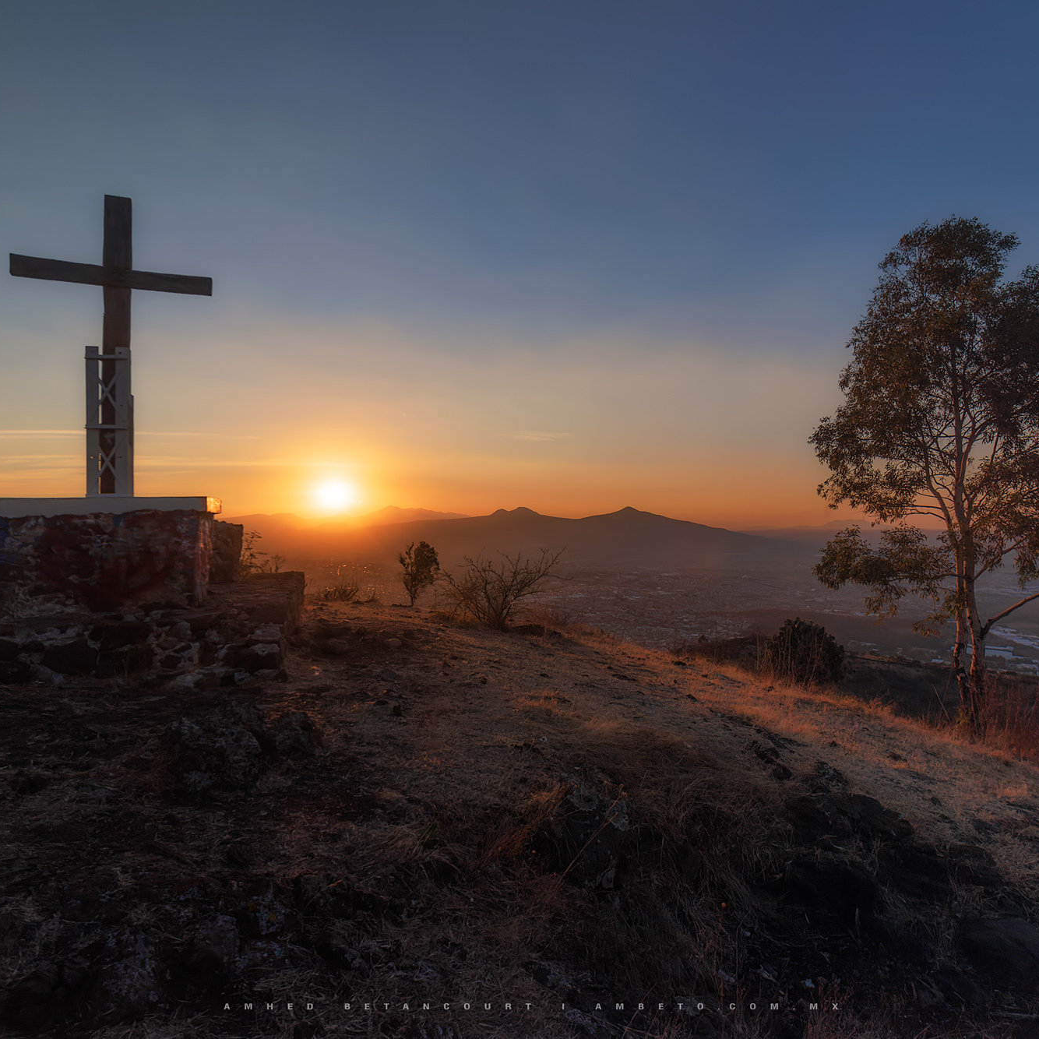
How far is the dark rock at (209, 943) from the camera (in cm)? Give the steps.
Endpoints: (217, 915), (217, 978)
Actual span ≈ 25.9 cm
Apparent span = 978 − 915 = 63 px
Focal length ≈ 610 px
Distance = focal length × actual span ÷ apparent span = 610 × 25.9 ÷ 63 = 250.8 cm
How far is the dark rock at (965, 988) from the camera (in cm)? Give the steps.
Endpoints: (938, 967), (985, 1007)
Actual span ≈ 36.3 cm
Apparent span = √((985 − 938)² + (1007 − 967)²) = 62 px
Distance = focal length × actual span ÷ apparent span = 610 × 36.3 ÷ 62 = 357.1 cm
